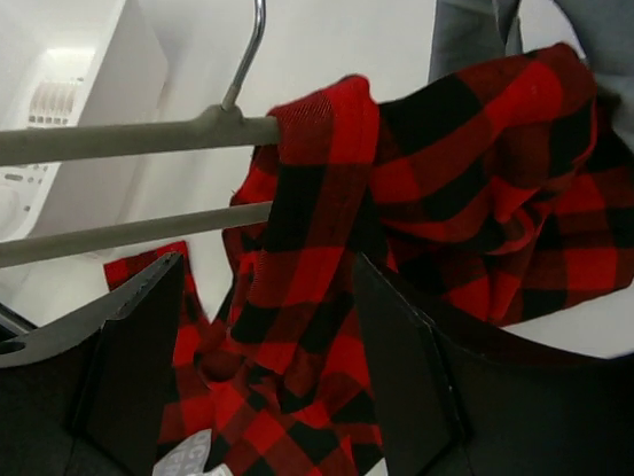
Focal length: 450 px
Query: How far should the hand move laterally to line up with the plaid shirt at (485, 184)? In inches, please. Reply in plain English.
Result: The left-right offset of the plaid shirt at (485, 184) with respect to the end effector is 4.2in to the right.
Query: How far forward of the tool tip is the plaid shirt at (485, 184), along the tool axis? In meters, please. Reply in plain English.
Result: For the fingertips to be even with the plaid shirt at (485, 184), the arm must advance 0.068m.
